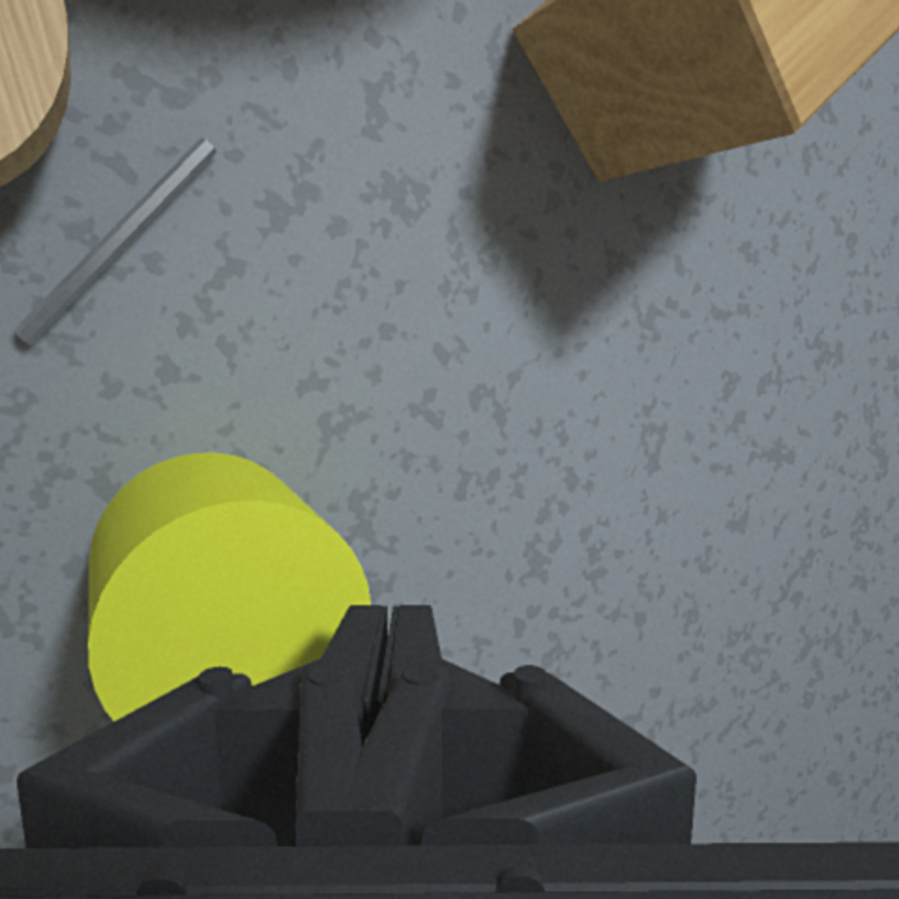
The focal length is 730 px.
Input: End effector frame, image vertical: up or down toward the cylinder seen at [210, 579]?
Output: up
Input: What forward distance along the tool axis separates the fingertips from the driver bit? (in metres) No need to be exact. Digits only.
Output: 0.04
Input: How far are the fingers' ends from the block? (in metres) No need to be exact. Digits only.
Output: 0.14
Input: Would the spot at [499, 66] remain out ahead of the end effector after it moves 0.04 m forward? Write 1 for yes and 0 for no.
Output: 1
